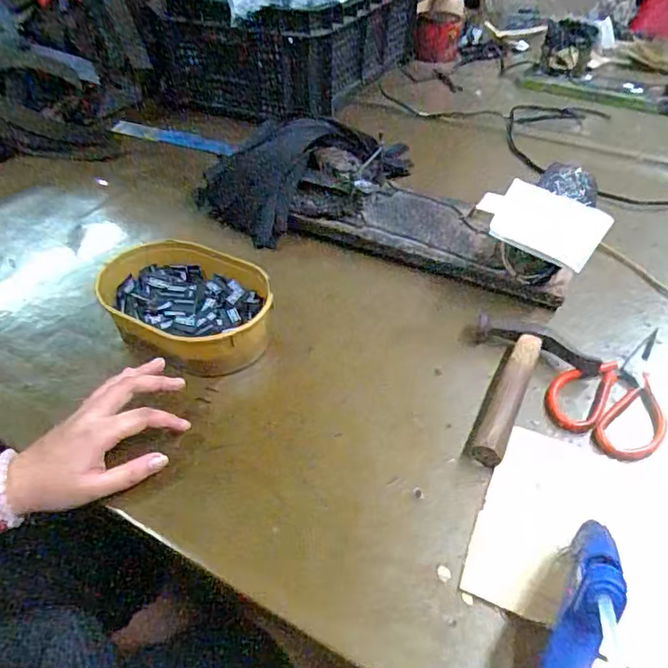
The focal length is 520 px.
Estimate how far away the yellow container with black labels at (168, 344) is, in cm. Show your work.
Edge pixels: (95, 295), (273, 295)
Real span across the line of sight ≈ 19.1 cm
Apparent span = 273 − 95 = 178 px
Depth = focal length × real span / apparent span = 520 × 19.1 / 178 = 55.8 cm
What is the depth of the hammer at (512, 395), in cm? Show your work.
Edge pixels: (485, 314), (485, 466)
Real span across the line of sight ≈ 14.3 cm
Apparent span = 466 − 314 = 152 px
Depth = focal length × real span / apparent span = 520 × 14.3 / 152 = 48.9 cm
